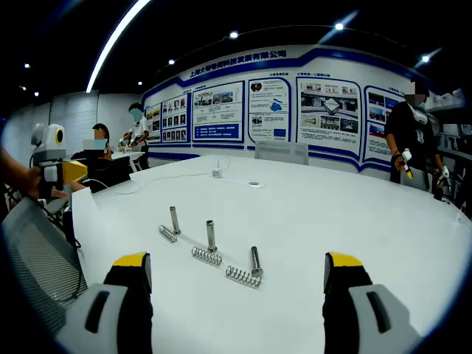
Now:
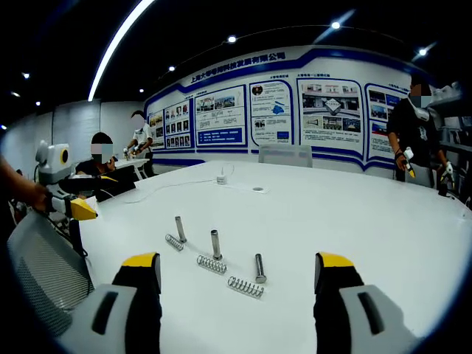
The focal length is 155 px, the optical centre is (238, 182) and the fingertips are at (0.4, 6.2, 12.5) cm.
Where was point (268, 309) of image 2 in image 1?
[265, 302]
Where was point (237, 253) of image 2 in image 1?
[233, 245]
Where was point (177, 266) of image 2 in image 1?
[170, 258]
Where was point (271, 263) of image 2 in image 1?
[266, 255]
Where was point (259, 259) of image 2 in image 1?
[254, 252]
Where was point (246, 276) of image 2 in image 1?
[243, 268]
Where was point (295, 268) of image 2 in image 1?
[292, 261]
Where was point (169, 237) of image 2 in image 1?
[163, 229]
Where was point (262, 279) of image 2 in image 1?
[259, 272]
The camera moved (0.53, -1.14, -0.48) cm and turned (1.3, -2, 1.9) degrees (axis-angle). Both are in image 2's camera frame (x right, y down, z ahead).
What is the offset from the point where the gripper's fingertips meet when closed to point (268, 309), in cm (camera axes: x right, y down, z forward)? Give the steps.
In image 1: (265, 302)
Lens distortion: too large to triangulate
Depth by eye ≈ 14.8 cm
Right of the camera ≈ 3.8 cm
Down from the camera ≈ 16.4 cm
Offset = (right, down, depth) - fingertips = (3.8, 16.4, 14.8) - (0.4, 6.2, 12.5) = (3.4, 10.2, 2.3) cm
Is that point where the fingertips would close? no
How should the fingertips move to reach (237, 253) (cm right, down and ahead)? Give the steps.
In image 1: (233, 245)
Lens distortion: small
Corrected for the turn = (233, 245) rotated by (-1.3, 2, -1.9) degrees = (241, 249)
Shift in x = 241 - 237 = 4 px, too small to triangulate
Depth by eye ≈ 26.4 cm
Right of the camera ≈ -0.2 cm
Down from the camera ≈ 13.0 cm
Offset = (right, down, depth) - fingertips = (-0.2, 13.0, 26.4) - (0.4, 6.2, 12.5) = (-0.6, 6.8, 13.9) cm
Is that point where the fingertips would close? no
